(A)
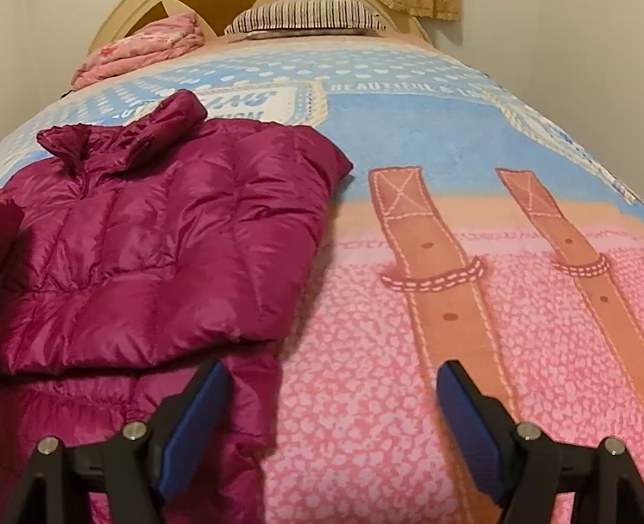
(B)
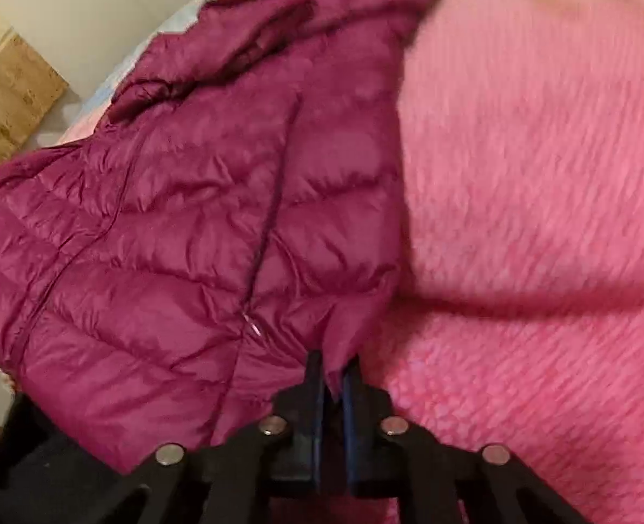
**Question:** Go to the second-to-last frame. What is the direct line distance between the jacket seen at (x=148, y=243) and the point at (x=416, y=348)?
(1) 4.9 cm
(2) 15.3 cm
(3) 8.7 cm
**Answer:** (2) 15.3 cm

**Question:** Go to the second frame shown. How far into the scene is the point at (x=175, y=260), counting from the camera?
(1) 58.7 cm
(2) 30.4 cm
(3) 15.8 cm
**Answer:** (3) 15.8 cm

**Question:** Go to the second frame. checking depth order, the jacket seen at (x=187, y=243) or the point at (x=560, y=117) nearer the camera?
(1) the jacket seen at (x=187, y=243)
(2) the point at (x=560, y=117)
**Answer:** (2) the point at (x=560, y=117)

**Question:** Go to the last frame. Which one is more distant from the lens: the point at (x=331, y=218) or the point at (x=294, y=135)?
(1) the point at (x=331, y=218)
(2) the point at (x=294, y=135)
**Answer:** (2) the point at (x=294, y=135)

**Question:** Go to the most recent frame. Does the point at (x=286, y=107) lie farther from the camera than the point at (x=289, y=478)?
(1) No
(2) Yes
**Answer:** (2) Yes

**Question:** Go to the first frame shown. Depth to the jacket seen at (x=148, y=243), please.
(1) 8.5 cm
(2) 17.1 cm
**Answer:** (2) 17.1 cm

